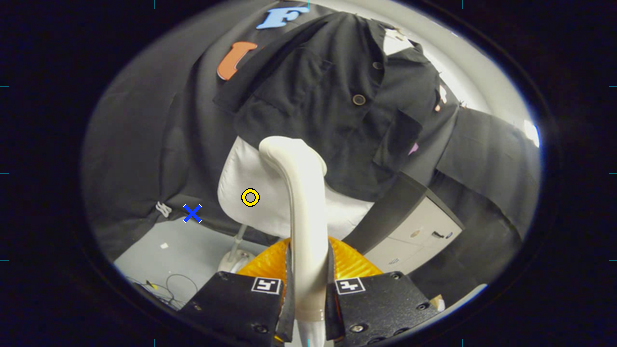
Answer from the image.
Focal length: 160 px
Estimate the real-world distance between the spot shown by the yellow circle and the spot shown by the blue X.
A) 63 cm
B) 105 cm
B
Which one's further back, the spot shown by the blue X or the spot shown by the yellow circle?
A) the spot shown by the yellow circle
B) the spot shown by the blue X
B
